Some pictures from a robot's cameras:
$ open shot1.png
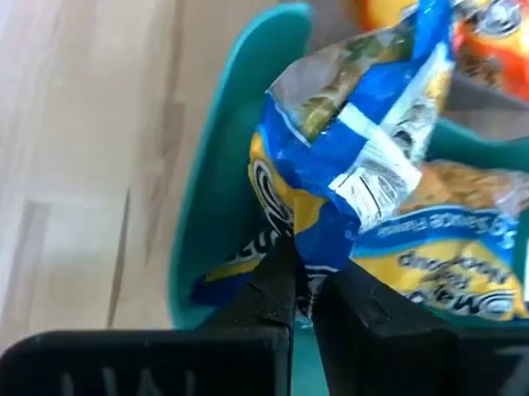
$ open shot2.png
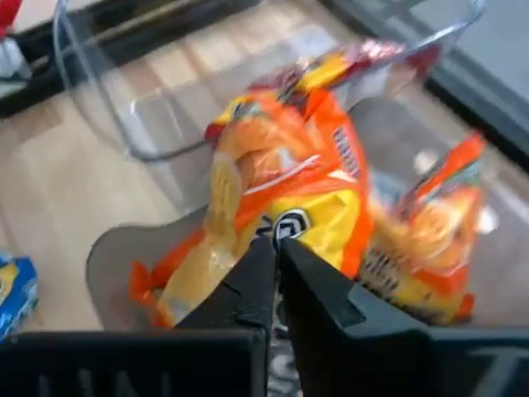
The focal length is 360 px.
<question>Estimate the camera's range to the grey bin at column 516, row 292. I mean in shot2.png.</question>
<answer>17.4 cm from the camera.</answer>
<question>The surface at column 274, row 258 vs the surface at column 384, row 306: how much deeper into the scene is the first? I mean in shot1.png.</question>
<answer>Just about 2.5 cm.</answer>
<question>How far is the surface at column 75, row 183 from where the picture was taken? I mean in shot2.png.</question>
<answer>Estimated at 26.7 cm.</answer>
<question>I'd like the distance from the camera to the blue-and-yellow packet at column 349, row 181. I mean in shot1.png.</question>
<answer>Its depth is about 8.5 cm.</answer>
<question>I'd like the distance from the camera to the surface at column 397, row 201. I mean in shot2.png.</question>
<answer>The surface at column 397, row 201 sits about 18.0 cm away.</answer>
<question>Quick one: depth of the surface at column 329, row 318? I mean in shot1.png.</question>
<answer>Roughly 8.0 cm from the viewpoint.</answer>
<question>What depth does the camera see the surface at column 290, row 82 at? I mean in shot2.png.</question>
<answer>20.8 cm.</answer>
